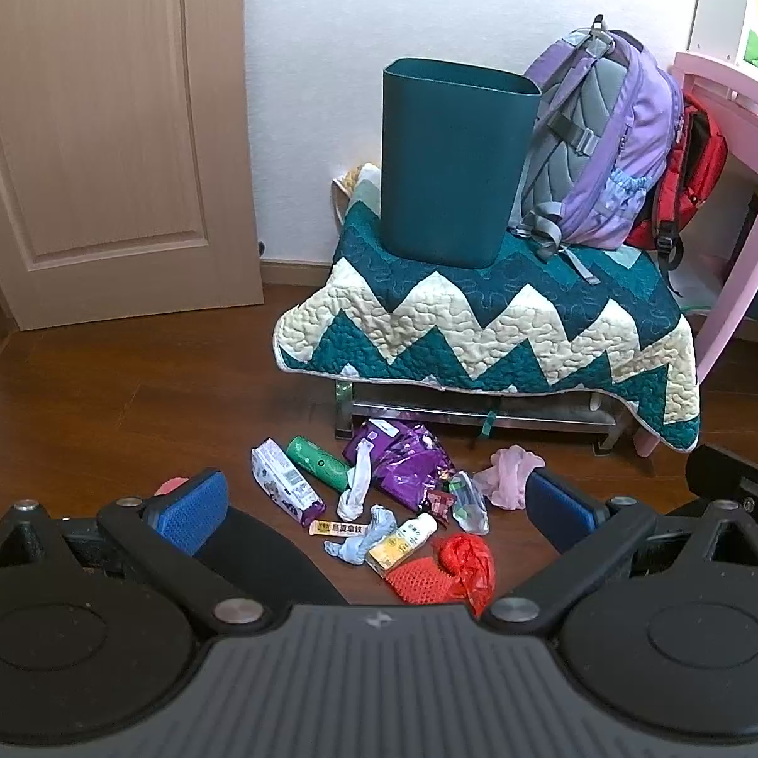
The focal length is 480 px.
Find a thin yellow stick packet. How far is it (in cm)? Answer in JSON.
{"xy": [341, 528], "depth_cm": 79.1}
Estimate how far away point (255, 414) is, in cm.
97.6
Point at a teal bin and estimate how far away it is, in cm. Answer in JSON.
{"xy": [451, 167], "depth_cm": 60.9}
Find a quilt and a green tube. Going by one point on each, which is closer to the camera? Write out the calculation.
Quilt: at (482, 331), depth ≈ 70.8 cm
Green tube: at (319, 462), depth ≈ 86.0 cm
Depths: 70.8 < 86.0
Closer: quilt
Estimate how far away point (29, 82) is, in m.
0.671
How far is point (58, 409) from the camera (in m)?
0.937
